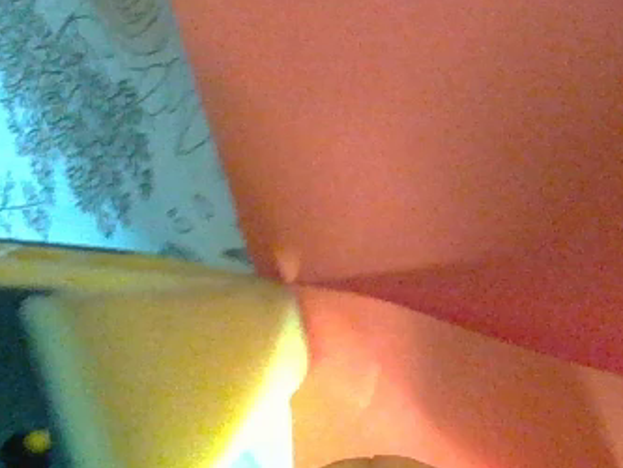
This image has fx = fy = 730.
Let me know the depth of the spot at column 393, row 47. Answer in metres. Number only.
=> 0.083
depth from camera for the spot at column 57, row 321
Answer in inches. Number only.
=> 3.4
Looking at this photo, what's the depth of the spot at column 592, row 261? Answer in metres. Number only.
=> 0.070
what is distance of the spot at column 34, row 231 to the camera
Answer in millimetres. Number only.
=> 206
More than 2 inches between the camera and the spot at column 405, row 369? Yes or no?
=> yes
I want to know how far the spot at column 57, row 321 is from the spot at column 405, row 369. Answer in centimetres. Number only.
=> 4.3
